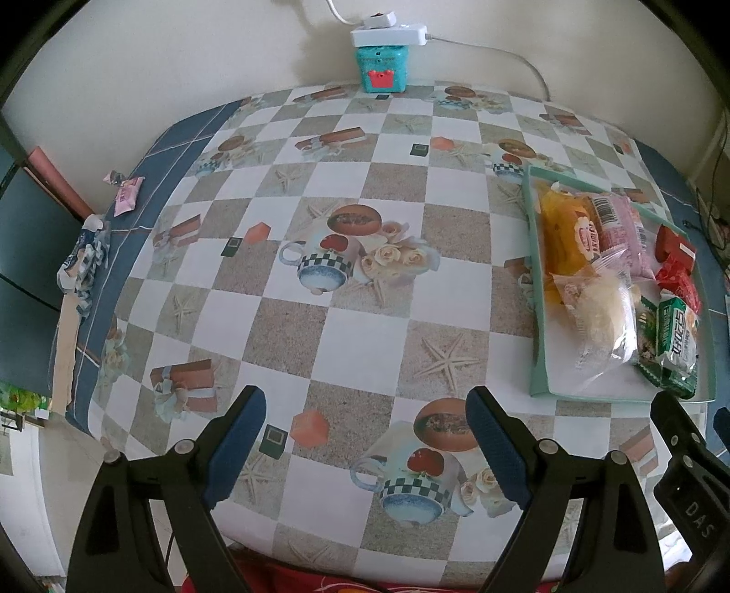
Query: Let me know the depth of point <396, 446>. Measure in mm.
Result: 180 mm.
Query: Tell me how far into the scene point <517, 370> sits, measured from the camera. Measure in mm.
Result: 187 mm.
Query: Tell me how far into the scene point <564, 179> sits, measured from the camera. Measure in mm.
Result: 217 mm.
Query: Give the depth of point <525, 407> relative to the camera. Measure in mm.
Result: 176 mm.
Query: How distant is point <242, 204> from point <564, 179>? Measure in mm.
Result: 365 mm.
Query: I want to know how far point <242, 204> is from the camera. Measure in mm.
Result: 289 mm.
